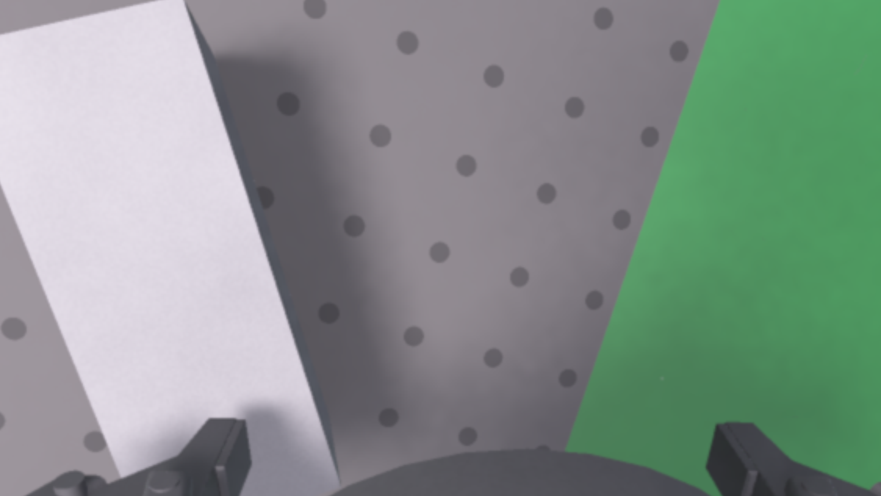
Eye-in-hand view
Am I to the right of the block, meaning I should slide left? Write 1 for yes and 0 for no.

1

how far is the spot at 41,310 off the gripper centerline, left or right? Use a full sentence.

I need to move sideways to line up with the spot at 41,310, and the move is 0.111 metres to the left.

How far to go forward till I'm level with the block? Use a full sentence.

Along the tool axis, the block sits beyond the tool tip by 0.016 metres.

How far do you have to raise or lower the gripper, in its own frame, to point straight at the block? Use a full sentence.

In the eye-in-hand camera, the up/down gap between the gripper's aim and the block is 0.036 metres up.

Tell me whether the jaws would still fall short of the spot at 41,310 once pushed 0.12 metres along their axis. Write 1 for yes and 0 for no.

0

